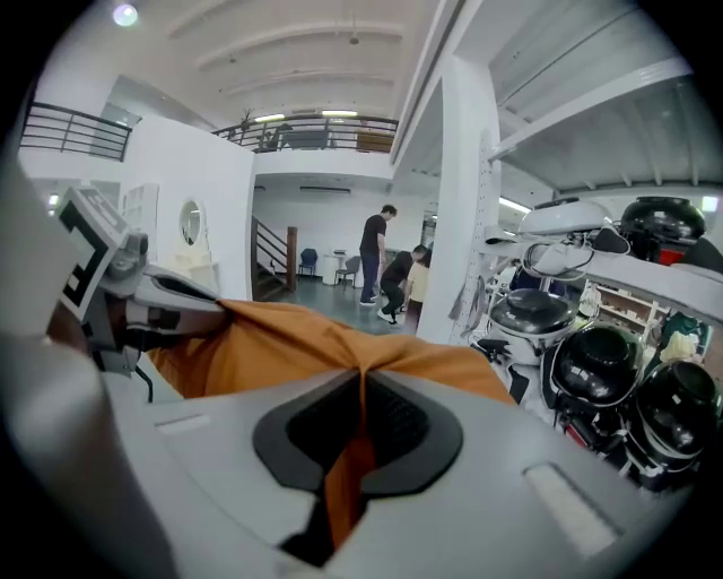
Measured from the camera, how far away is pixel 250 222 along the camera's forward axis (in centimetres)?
163.7

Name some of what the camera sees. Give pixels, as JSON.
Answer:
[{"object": "pillow", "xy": [294, 346]}]

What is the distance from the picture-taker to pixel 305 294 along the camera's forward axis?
3137mm

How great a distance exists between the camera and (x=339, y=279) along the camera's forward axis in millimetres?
4163

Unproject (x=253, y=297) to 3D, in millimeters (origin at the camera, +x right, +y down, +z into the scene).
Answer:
(-1389, 155, 1908)

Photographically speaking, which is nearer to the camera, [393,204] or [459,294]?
[459,294]

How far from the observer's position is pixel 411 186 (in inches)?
128.90

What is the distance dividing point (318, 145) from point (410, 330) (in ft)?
11.726

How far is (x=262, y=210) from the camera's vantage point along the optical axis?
140.32 inches

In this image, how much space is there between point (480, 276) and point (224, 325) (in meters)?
0.842

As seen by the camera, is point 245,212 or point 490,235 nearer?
point 490,235

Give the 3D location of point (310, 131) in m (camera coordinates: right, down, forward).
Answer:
(-1.035, -2.903, 2.489)

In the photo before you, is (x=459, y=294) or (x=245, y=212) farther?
(x=245, y=212)

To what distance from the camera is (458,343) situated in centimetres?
73.7

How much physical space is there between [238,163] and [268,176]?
1.763m

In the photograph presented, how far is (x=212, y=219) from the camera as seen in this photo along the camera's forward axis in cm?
152.4

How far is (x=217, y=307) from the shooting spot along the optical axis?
138 millimetres

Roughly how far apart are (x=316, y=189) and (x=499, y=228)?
150.05 inches
